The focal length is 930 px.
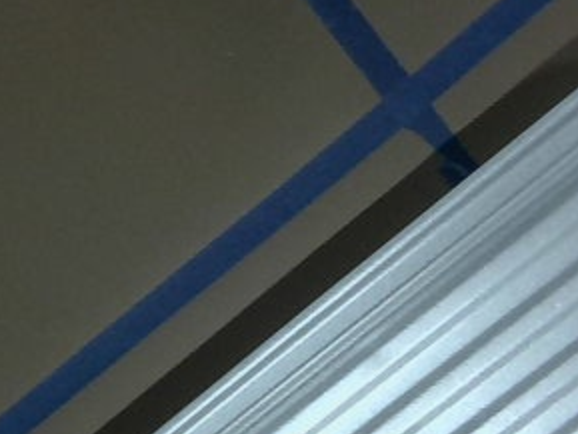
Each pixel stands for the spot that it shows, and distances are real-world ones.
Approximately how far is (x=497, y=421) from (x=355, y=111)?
10.6cm

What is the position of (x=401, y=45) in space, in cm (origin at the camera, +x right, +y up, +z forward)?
(3.2, 4.9, 27.4)

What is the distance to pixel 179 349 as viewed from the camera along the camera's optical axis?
0.283m

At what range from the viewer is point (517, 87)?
277 mm

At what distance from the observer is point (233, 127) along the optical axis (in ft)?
0.902

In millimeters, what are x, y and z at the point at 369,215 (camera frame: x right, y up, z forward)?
(24, 0, 280)

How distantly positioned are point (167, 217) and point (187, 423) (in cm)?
6.3

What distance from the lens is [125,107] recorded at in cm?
27.3

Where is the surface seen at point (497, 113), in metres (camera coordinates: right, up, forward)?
(0.060, 0.030, 0.278)

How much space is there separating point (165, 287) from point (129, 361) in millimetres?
26

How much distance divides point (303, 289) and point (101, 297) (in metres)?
0.062

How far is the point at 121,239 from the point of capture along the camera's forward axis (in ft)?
0.912

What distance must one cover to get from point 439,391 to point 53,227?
0.128 metres

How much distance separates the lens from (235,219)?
0.279 metres

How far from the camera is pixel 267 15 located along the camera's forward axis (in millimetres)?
271

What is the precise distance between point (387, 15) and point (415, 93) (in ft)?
0.077

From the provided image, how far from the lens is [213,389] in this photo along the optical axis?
0.275 meters

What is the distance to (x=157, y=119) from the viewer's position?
27.4 centimetres
